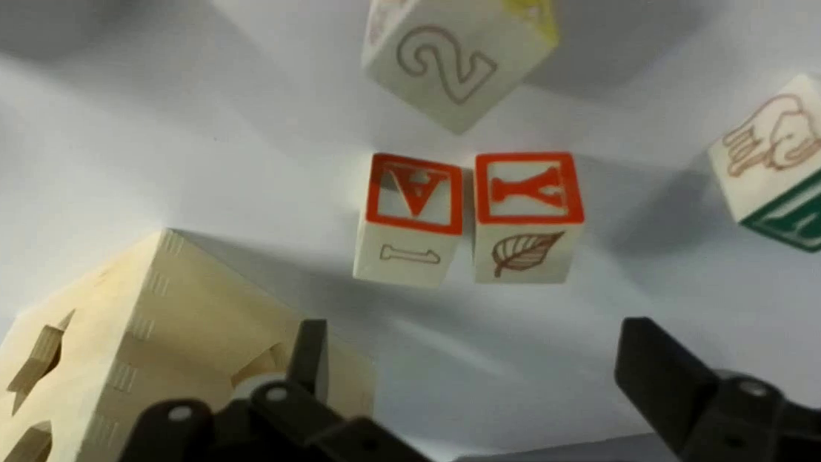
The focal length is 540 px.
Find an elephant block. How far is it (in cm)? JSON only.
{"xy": [775, 156], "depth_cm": 14.2}
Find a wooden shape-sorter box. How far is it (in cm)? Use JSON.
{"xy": [163, 328], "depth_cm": 20.1}
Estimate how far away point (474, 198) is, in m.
0.166
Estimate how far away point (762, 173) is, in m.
0.144
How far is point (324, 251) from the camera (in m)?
0.223
